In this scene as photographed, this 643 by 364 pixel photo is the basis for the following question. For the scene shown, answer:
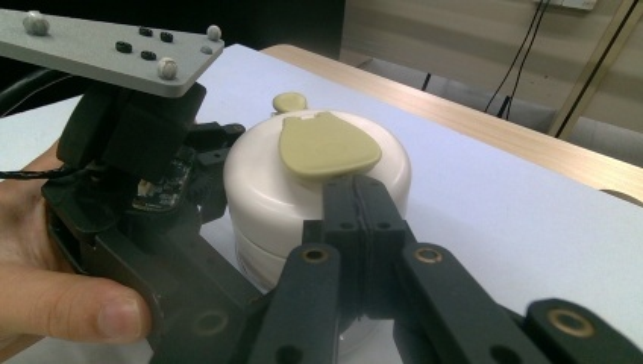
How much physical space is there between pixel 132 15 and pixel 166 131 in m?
0.772

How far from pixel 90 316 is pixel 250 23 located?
3.255 feet

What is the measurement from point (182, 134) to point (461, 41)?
1.468m

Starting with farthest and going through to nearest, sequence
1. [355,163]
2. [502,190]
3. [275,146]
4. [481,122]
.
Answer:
[481,122] > [502,190] > [275,146] > [355,163]

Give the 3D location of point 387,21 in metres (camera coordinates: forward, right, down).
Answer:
(1.459, 0.296, -0.709)

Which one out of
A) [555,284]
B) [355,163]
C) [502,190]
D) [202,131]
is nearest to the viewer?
[355,163]

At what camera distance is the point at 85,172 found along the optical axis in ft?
0.394

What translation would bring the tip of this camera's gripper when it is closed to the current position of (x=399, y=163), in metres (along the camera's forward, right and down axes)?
(0.008, 0.020, -0.013)

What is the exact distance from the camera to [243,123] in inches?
14.45

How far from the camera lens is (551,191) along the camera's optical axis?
0.938 feet

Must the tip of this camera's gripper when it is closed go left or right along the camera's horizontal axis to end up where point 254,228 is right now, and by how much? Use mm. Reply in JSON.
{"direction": "left", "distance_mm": 32}

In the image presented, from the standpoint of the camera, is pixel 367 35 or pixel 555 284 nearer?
pixel 555 284

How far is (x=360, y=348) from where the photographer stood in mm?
189

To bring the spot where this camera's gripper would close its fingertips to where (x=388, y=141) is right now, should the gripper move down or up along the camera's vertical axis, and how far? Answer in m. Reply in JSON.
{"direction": "up", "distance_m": 0.023}

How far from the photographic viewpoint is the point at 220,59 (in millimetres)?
498

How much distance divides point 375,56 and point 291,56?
1.138 metres

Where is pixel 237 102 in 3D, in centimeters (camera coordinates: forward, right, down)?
(40.2, -10.2, -9.6)

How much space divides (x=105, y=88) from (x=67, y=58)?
1.7 cm

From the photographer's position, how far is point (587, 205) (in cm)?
27.5

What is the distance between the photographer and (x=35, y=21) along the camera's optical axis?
8.3 cm

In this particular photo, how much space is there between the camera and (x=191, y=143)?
176 mm

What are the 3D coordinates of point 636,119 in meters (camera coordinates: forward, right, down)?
(1.135, 1.091, -0.216)

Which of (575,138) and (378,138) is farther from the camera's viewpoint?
(575,138)

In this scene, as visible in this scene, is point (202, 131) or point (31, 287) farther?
point (202, 131)

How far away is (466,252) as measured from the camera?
0.239 meters

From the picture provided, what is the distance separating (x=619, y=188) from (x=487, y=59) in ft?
3.773

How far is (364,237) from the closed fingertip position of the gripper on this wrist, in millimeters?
37
